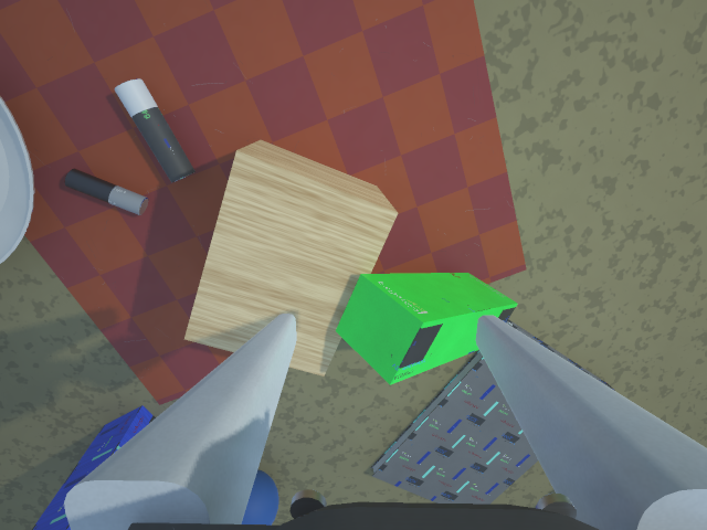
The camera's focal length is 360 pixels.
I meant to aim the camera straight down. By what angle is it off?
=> 23°
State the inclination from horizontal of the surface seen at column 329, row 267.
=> 0°
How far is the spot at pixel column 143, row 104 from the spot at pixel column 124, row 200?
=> 69 mm
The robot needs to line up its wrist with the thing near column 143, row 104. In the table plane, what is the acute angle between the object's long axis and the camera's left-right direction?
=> 68°
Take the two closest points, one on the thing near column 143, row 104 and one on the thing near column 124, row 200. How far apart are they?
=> 25 mm
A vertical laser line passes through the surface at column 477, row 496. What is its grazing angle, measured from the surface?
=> 90°
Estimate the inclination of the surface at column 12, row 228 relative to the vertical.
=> 57°
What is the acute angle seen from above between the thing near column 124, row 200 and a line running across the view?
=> 26°
